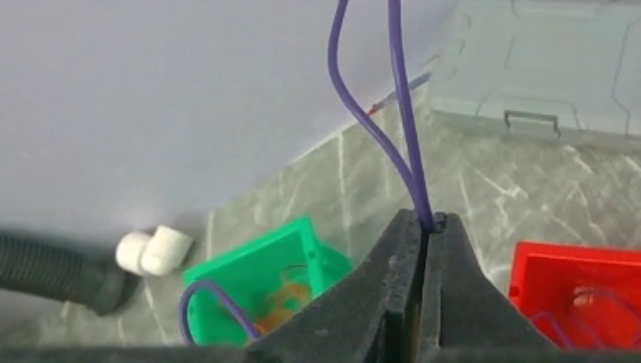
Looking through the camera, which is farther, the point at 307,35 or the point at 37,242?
the point at 37,242

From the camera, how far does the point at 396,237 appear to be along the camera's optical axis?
123 millimetres

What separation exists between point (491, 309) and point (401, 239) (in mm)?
34

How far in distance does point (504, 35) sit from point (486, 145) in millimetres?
95

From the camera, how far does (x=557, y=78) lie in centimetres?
54.1

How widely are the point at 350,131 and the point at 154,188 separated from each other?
18.7cm

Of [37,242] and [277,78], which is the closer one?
[277,78]

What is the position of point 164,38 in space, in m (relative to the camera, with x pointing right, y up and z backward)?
(-0.113, 0.107, -0.561)

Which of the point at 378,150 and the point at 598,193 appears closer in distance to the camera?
the point at 598,193

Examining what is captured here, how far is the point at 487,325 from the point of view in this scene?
84 millimetres

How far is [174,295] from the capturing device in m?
0.721

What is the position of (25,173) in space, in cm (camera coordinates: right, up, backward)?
(-23.8, 0.8, -64.6)

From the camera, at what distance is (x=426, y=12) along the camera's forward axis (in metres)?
0.607

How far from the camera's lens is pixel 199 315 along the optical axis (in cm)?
59.7

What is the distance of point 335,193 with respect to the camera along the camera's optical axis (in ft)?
2.196

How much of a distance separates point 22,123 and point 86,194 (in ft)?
0.360

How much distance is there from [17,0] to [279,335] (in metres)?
0.479

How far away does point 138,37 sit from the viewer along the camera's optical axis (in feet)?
1.818

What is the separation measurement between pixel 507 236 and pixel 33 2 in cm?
37.9

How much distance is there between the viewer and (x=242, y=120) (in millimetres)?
659

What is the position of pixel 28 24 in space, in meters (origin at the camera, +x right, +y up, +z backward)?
(-0.193, 0.107, -0.521)

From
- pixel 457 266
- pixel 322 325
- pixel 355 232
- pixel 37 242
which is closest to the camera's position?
pixel 322 325

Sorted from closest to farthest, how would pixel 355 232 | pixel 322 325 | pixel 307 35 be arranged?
pixel 322 325 < pixel 307 35 < pixel 355 232
